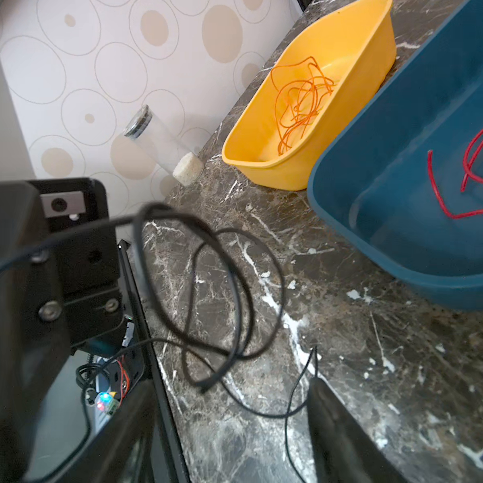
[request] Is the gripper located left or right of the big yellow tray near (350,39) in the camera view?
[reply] left
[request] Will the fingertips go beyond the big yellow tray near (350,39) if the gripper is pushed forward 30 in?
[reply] Yes
